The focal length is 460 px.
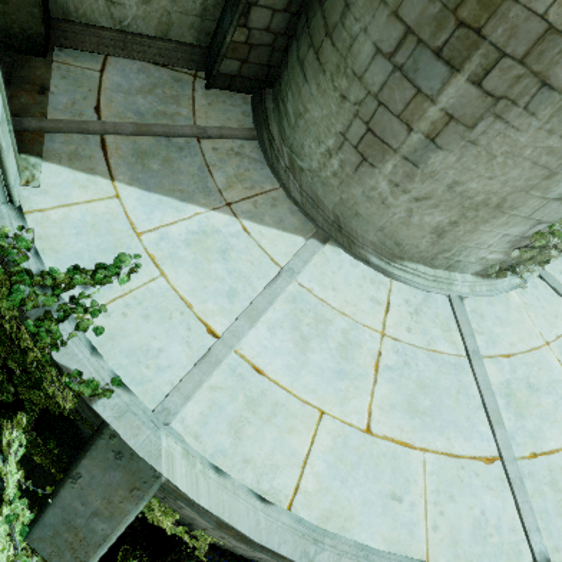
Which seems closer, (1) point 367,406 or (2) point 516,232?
(1) point 367,406

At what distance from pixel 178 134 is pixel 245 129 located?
115cm

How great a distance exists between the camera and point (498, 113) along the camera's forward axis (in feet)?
16.6

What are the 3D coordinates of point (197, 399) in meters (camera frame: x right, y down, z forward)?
(-0.99, 1.39, 5.27)

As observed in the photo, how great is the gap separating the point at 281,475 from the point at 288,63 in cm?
594

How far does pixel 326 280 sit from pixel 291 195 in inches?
58.3

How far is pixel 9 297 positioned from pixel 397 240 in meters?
5.19

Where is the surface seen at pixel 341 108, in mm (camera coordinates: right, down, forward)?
(773, -2249, 6141)

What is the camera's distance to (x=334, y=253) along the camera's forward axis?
703 centimetres

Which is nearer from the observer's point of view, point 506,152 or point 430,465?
point 506,152

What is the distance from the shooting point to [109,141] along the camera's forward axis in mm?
6547

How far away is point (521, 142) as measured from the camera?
521 centimetres

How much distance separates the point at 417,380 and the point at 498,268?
2337 millimetres

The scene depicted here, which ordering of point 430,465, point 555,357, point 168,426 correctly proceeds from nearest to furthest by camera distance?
point 168,426 → point 430,465 → point 555,357

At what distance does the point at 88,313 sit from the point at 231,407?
6.48 feet

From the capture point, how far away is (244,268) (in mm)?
6333

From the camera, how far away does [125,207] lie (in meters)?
6.13

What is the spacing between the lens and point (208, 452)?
504cm

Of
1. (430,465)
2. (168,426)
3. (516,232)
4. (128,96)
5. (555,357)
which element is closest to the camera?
(168,426)

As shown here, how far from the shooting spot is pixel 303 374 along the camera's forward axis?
19.3 feet

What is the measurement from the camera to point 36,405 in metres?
5.97

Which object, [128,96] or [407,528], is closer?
[407,528]

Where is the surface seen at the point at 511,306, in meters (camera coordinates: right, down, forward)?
(3.72, 0.43, 7.79)
